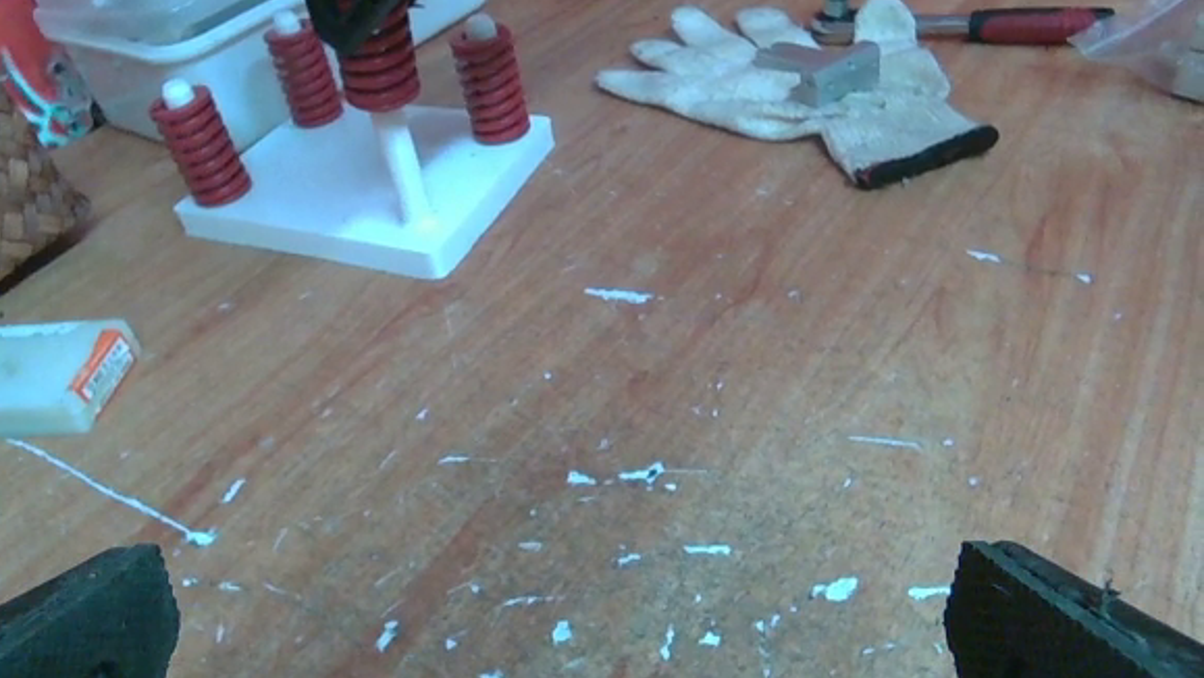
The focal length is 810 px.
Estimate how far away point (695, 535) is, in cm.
23.5
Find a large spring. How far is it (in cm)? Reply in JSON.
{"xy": [190, 121], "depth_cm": 37.4}
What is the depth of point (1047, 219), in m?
0.320
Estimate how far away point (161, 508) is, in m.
0.275
